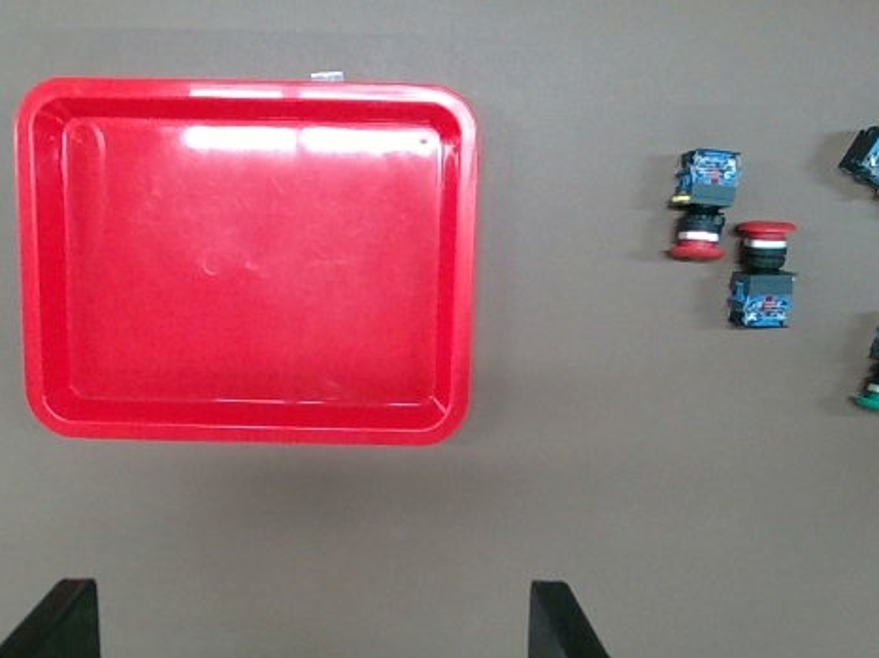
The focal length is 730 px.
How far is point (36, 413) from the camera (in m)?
0.566
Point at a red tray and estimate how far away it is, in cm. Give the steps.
Pixel: (249, 251)
Endpoints: (21, 257), (472, 265)
Span in the image = √((472 − 21)² + (265 − 257)²) = 451 px
Real span ≈ 33.7 cm
Distance from the camera = focal length × real span / span in the image = 730 × 33.7 / 451 = 54.5 cm
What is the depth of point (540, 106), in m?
0.551
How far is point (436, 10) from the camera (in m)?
0.539
